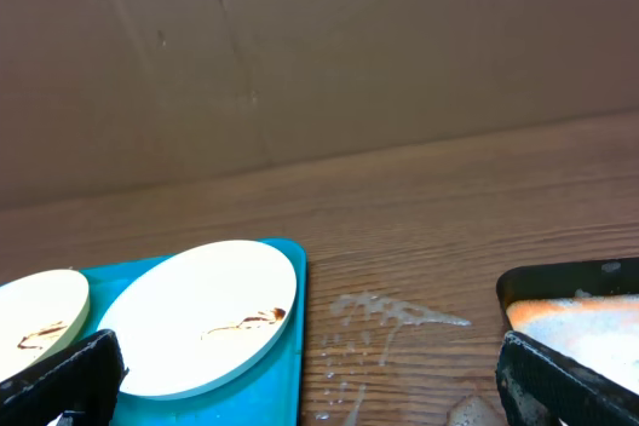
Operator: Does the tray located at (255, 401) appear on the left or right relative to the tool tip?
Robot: left
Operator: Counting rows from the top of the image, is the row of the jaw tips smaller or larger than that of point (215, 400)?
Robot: smaller
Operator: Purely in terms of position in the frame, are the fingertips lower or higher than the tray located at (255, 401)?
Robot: higher
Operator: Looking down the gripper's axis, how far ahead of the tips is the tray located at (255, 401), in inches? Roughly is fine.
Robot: about 5 inches
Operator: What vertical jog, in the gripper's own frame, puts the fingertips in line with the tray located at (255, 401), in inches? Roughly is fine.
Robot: 7 inches down
